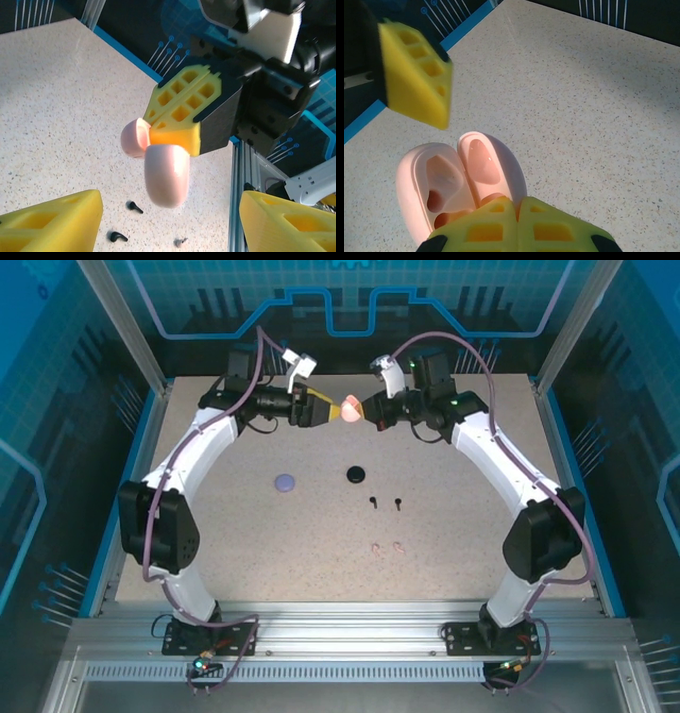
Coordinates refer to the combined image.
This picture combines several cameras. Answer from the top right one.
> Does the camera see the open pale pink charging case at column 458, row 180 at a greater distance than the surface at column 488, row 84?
No
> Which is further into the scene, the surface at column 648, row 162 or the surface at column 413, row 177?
The surface at column 648, row 162 is further.
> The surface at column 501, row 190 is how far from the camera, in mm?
Estimated at 86 millimeters.
